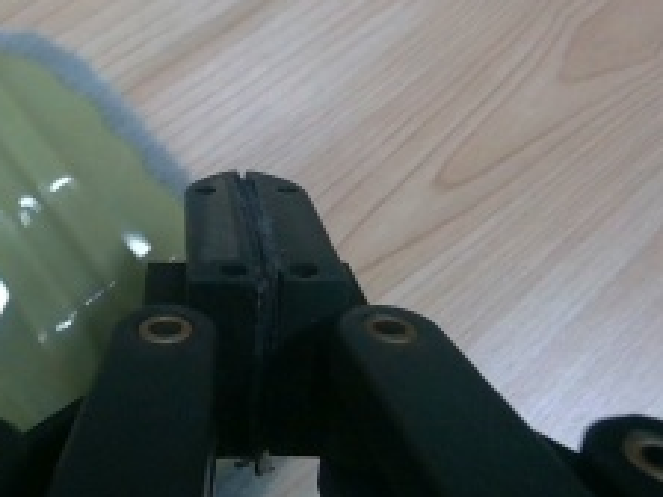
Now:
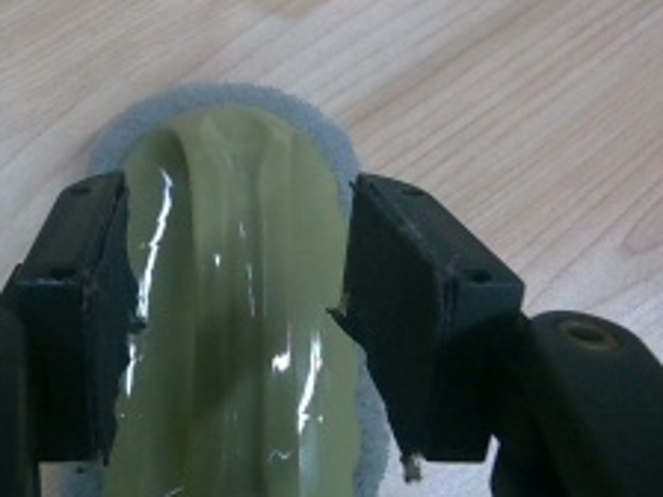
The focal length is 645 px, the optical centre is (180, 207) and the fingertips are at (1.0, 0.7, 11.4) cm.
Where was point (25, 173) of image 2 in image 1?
out of view
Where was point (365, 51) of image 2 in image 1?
[153, 15]
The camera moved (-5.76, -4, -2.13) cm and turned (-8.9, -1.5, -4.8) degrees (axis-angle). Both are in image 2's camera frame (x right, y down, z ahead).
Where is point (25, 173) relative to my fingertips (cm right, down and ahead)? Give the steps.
Match in image 1: out of view, so can't triangulate
Depth by eye ≈ 19.7 cm
Right of the camera = (x − centre x) × depth ÷ focal length = (25 − 180) × 19.7 ÷ 645 = -4.7 cm
Down from the camera = (y − centre y) × depth ÷ focal length = (173 − 207) × 19.7 ÷ 645 = -1.0 cm
From the fingertips = (right, down, depth) − fingertips = (-4.7, -1.0, 19.7) − (1.0, 0.7, 11.4) = (-5.7, -1.7, 8.3) cm
Between the fingers? no
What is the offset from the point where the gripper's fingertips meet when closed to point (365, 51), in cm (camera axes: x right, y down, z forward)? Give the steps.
Match in image 1: (153, 15)
Lens distortion: small
Without the rotation = (153, 15) rotated by (8.9, 1.5, 4.8) degrees = (190, -101)
Disparity in x = 190 − 365 = -175 px
Pixels from centre = 190 − 180 = 10 px
Depth = (focal length × move right − pixels from centre × move ahead) ÷ disparity = (645 × (-5.76) − 10 × (-2.13)) ÷ (-175) = (-3715.2 − (-21.3)) ÷ (-175) = -3693.9 ÷ (-175) = 21.1 cm
Right of the camera = (x − centre x) × depth ÷ focal length = (365 − 180) × 21.1 ÷ 645 = 6.1 cm
Down from the camera = (y − centre y) × depth ÷ focal length = (51 − 207) × 21.1 ÷ 645 = -5.1 cm
From the fingertips = (right, down, depth) − fingertips = (6.1, -5.1, 21.1) − (1.0, 0.7, 11.4) = (5.1, -5.8, 9.7) cm
Between the fingers? no
